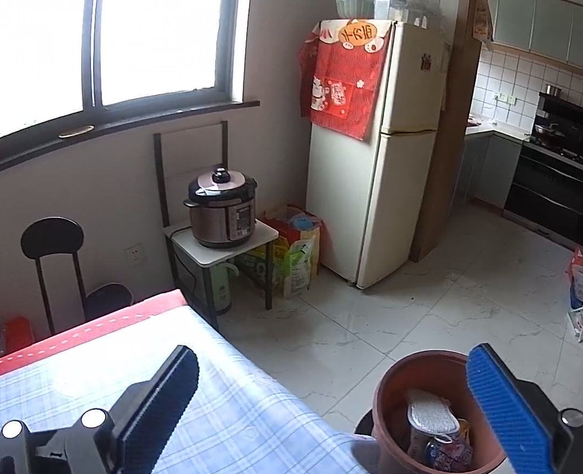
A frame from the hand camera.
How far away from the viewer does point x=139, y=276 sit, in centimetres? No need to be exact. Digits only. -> 150
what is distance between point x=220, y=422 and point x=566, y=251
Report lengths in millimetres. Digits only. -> 3188
